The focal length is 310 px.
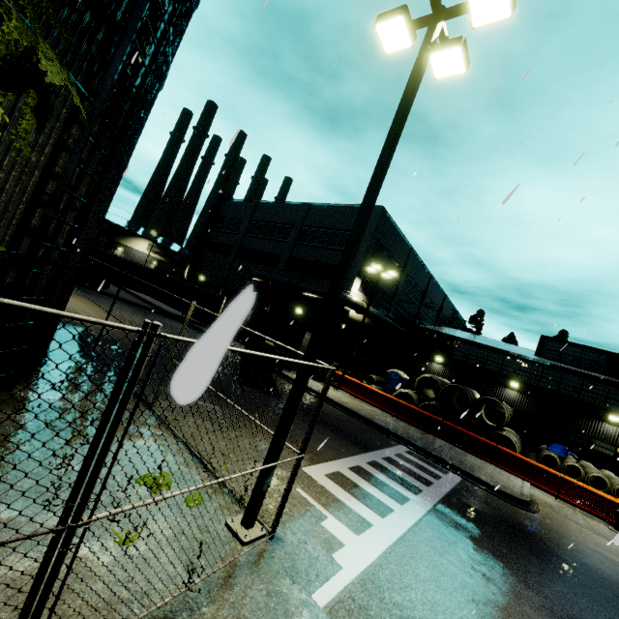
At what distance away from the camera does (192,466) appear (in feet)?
21.4

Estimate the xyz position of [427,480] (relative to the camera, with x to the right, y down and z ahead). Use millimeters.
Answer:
(4393, 6382, 11570)

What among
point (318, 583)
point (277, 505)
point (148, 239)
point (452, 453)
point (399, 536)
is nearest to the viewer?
point (318, 583)

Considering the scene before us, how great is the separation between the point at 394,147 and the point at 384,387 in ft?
79.4

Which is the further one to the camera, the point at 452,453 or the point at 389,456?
the point at 452,453

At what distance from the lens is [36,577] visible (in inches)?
89.7

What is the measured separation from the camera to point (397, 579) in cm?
564

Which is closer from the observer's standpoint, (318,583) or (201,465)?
(318,583)

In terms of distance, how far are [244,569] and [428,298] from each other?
128 feet

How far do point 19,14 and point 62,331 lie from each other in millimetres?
11280

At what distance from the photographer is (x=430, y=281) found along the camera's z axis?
37969 mm

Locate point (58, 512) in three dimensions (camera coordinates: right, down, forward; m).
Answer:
(-3.44, 2.78, 4.25)

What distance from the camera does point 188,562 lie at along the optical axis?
423 cm

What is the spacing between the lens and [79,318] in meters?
2.09

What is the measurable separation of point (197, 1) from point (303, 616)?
15.1 metres

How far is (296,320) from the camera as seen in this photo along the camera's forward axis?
2791 centimetres

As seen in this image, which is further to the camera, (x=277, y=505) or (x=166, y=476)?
(x=277, y=505)

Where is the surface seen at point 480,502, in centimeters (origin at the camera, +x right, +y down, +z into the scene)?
(627, 708, 1136)

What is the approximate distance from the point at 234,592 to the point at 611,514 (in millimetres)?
19370

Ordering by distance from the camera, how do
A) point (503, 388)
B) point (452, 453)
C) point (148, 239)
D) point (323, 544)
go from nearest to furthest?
point (323, 544) < point (452, 453) < point (503, 388) < point (148, 239)

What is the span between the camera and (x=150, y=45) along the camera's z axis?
273 inches

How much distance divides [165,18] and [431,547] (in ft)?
42.5

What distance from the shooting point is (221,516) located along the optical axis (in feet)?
17.6
